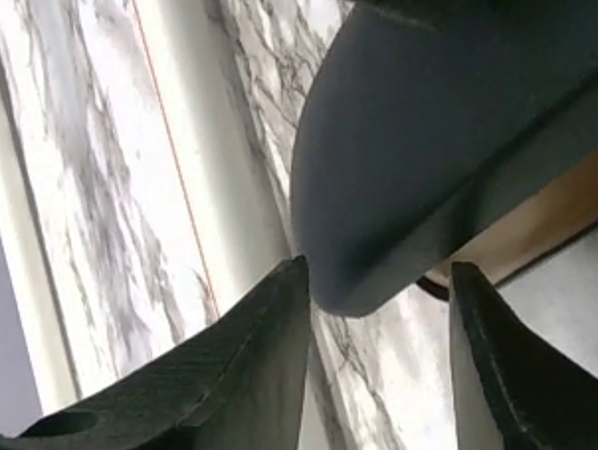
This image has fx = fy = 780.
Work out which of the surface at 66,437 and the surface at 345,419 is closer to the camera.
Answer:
The surface at 66,437.
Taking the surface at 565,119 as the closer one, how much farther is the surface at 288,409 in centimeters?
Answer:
About 2.5cm.
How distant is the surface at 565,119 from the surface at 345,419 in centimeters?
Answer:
About 19.3cm.
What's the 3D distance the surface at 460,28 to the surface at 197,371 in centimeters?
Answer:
About 6.2cm.
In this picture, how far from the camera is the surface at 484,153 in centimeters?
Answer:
About 11.0cm.
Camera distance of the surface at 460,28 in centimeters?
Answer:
About 11.4cm.
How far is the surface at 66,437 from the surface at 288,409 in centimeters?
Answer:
About 5.5cm.
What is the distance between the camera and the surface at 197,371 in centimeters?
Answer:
About 9.5cm.
